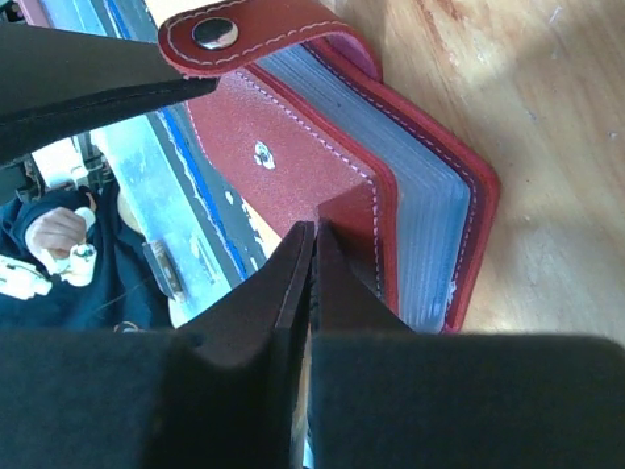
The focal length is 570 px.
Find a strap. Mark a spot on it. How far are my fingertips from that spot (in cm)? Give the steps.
Where the fingertips would meet: at (314, 234), depth ≈ 14.9 cm
Strap: at (282, 17), depth ≈ 12.4 cm
Ahead = object depth − fingertip depth = 12.4 − 14.9 = -2.5 cm
Right of the fingertips ≈ -0.6 cm
Down from the fingertips ≈ -5.1 cm
Distance = √(ahead² + right² + down²) = √((-2.5)² + (-0.6)² + (-5.1)²) = 5.7 cm
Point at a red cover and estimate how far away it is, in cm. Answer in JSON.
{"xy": [328, 179], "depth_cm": 12.8}
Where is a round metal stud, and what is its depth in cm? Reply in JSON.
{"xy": [216, 30], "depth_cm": 11.8}
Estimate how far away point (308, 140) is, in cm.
12.9
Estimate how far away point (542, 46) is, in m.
0.10
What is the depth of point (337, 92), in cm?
13.8
